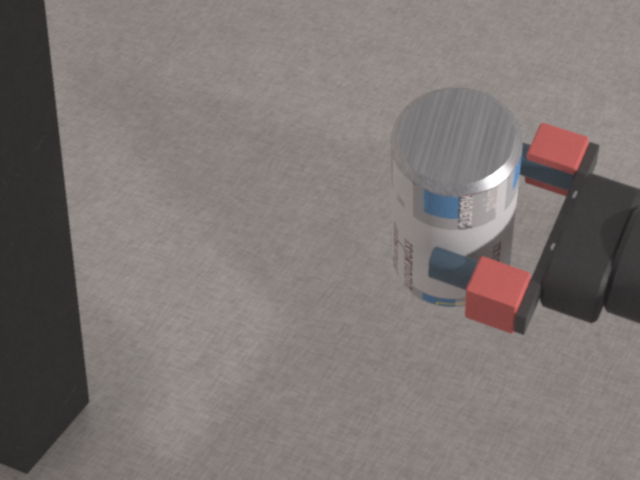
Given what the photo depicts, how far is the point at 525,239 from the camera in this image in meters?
2.266

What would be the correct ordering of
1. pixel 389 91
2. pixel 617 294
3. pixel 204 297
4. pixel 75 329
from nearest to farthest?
pixel 617 294 → pixel 75 329 → pixel 204 297 → pixel 389 91

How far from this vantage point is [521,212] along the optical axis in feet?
7.587

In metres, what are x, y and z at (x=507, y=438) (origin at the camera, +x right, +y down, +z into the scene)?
(0.222, 0.235, 1.975)

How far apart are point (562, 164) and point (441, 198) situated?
0.088 metres

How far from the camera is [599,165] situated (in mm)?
2399

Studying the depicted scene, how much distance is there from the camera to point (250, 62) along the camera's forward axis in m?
2.603

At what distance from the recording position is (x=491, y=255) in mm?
883

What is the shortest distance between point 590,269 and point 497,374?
1.234 metres

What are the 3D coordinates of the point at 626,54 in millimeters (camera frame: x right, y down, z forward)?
(482, -292, 2628)

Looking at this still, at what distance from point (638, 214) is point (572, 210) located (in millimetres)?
33

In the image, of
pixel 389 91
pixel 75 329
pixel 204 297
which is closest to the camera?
pixel 75 329

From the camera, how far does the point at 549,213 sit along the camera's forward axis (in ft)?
7.583

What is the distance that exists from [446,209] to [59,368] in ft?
3.782

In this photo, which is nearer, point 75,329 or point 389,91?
point 75,329

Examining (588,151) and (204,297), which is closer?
(588,151)

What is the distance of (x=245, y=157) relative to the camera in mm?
2408

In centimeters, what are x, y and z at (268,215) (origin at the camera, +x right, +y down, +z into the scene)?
(-7.1, -3.4, 230.4)

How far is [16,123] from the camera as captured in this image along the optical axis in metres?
1.680

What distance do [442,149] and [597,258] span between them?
96 millimetres

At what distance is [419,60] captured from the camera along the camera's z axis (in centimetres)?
261.1

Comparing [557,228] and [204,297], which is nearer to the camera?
[557,228]

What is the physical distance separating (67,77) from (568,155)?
177.5cm
